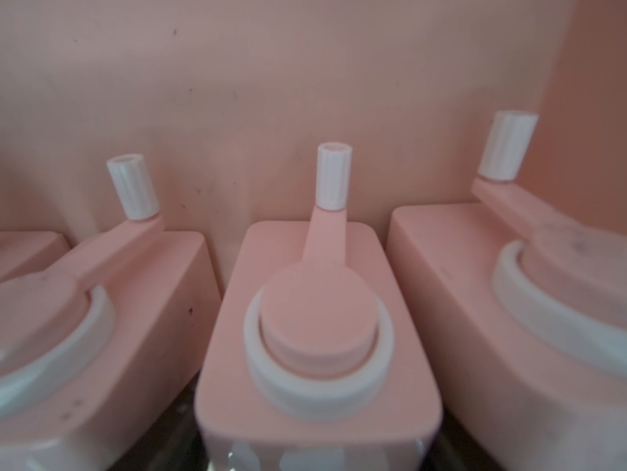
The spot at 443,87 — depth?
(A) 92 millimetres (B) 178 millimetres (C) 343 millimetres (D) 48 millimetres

(A)

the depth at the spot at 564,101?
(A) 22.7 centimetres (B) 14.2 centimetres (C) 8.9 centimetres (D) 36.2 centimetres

(C)

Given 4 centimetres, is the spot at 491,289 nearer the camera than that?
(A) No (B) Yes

(A)

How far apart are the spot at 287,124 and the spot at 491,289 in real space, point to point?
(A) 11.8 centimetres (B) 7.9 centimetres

(B)

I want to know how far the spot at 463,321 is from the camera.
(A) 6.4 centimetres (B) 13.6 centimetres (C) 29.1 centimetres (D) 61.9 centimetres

(A)

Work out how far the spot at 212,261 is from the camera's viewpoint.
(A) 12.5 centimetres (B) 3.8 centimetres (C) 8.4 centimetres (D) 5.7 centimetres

(A)

